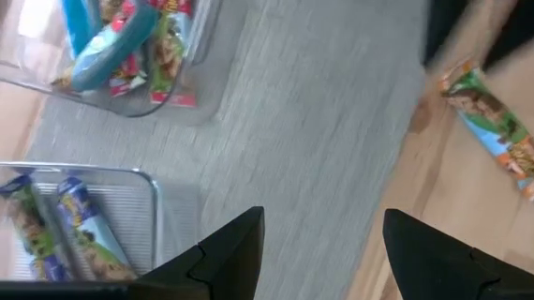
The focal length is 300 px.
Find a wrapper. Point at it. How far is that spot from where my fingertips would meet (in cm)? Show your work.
Where the fingertips would meet: pixel (330, 225), depth ≈ 11.0 cm
Wrapper: pixel (494, 125), depth ≈ 27.2 cm
Ahead = object depth - fingertip depth = 27.2 - 11.0 = 16.2 cm
Right of the fingertips ≈ 16.3 cm
Down from the fingertips ≈ -6.1 cm
Straight-line distance = √(ahead² + right² + down²) = √(16.2² + 16.3² + (-6.1)²) = 23.8 cm
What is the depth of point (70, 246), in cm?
29.9
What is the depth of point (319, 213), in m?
0.30
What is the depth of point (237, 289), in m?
0.08
